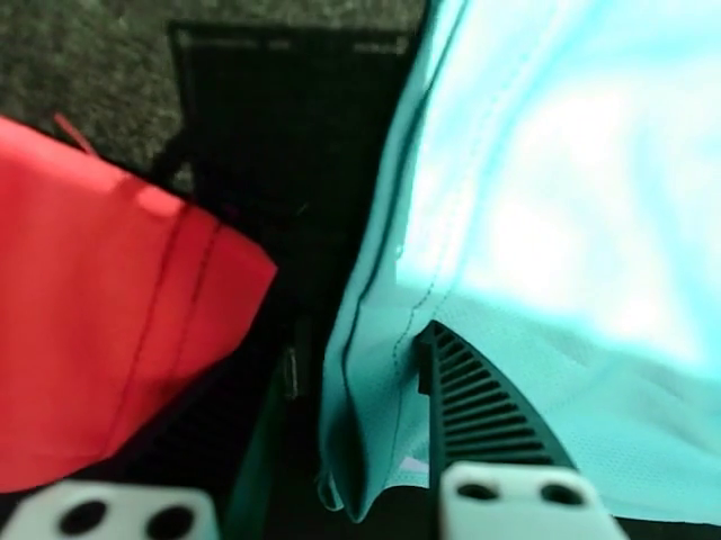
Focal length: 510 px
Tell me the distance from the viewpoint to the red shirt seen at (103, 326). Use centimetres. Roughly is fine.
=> approx. 10 cm
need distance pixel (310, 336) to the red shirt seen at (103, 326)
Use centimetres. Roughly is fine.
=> approx. 5 cm
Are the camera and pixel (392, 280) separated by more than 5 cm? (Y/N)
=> Y
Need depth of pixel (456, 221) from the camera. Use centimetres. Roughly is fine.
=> approx. 11 cm
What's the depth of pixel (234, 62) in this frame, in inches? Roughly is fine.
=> approx. 4 in
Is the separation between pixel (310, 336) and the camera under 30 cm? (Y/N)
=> Y
